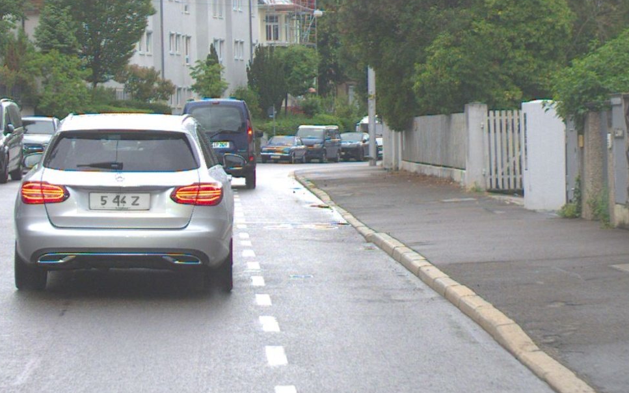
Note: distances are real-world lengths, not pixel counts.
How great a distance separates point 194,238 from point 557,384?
4950mm

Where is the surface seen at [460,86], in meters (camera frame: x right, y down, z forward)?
(2.73, -2.05, 41.74)

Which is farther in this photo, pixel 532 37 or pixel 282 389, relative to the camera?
pixel 532 37

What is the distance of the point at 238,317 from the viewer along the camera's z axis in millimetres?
16507

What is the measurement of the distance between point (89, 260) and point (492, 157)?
22.1 metres

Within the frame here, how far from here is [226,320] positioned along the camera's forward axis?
15.9 meters

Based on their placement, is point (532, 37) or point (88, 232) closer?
point (88, 232)

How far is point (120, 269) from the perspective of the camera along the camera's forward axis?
1692 centimetres

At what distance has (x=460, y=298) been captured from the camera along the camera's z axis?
1787cm

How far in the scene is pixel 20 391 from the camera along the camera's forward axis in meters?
11.9

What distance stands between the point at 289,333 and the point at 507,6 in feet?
91.7

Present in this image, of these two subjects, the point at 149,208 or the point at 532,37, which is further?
the point at 532,37

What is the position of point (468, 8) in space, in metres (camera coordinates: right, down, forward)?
(3.53, -4.28, 51.24)

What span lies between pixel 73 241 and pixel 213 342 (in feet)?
8.20

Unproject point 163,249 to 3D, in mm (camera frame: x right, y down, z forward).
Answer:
(-1136, 398, 16775)

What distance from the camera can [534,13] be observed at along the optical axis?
138 feet

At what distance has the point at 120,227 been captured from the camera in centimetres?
1685

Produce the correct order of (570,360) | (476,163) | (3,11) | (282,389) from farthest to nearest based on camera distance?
(3,11) > (476,163) > (570,360) > (282,389)

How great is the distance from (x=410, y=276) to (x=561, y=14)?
22820mm

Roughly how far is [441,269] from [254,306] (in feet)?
10.9

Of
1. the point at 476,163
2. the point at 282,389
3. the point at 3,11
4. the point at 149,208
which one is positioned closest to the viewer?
the point at 282,389

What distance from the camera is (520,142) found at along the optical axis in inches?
1509

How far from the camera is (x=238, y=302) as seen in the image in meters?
17.2
